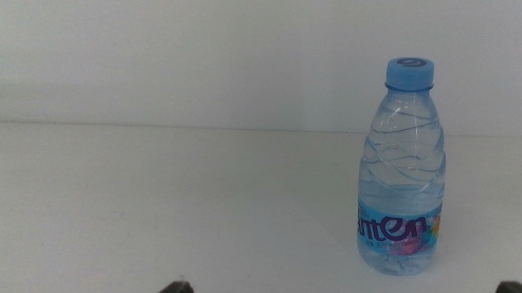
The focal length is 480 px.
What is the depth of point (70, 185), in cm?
51.4
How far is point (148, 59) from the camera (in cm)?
60.9
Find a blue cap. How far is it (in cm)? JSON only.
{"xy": [409, 69], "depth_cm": 31.1}
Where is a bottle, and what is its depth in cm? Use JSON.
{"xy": [401, 170], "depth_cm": 33.9}
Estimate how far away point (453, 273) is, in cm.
38.5
